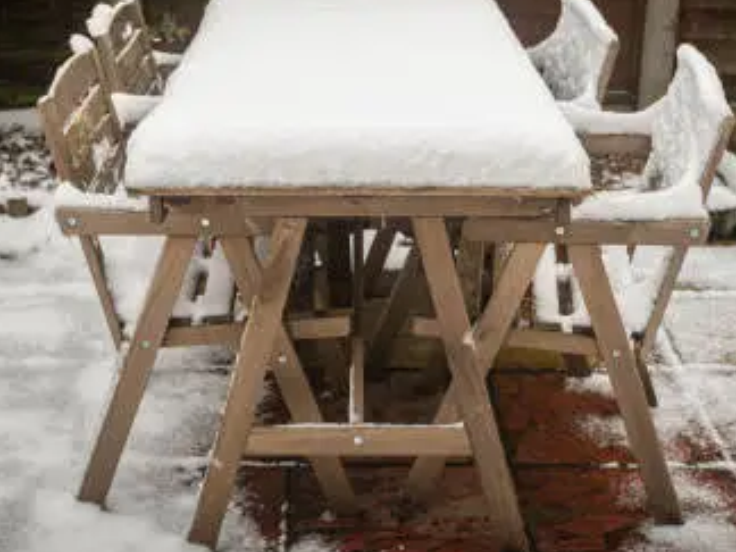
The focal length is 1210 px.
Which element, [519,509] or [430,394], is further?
[430,394]

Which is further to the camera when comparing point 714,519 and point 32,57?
point 32,57

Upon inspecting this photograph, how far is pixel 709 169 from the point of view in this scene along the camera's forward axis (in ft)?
10.3

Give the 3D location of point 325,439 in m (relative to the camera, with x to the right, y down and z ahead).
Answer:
(-0.11, 0.44, 3.25)

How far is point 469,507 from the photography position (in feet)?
11.7

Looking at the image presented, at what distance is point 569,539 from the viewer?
11.3 feet

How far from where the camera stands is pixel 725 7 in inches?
295

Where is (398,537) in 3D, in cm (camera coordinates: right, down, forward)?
(9, 73, 342)

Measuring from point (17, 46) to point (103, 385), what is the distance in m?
3.95

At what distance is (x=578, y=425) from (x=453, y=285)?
3.75 feet

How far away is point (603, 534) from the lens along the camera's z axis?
136 inches

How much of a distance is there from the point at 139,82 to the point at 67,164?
1.42m

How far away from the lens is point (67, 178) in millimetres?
3251

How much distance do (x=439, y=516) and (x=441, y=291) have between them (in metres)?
0.77

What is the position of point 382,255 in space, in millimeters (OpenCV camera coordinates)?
(57, -79, 4637)

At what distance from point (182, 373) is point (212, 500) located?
3.64 feet

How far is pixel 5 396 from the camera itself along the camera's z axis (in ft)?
13.6

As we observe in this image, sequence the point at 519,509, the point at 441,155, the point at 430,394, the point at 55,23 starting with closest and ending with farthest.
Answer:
the point at 441,155, the point at 519,509, the point at 430,394, the point at 55,23

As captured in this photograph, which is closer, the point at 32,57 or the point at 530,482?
the point at 530,482

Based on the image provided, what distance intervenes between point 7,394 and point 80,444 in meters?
0.47

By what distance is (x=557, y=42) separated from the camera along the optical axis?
4.68 m

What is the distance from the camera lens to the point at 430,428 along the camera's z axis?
128 inches

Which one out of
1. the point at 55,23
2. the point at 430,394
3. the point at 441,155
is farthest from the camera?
the point at 55,23
